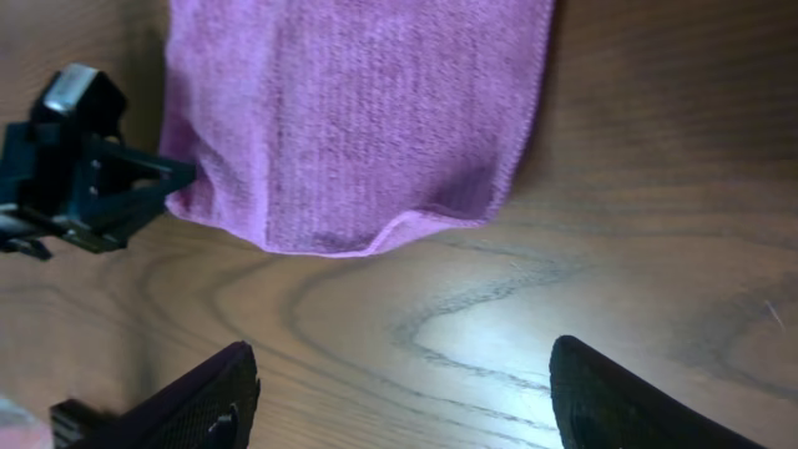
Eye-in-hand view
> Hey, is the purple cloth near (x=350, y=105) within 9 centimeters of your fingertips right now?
No
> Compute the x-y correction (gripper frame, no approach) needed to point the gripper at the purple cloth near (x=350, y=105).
2.7 centimeters to the left, 3.5 centimeters up
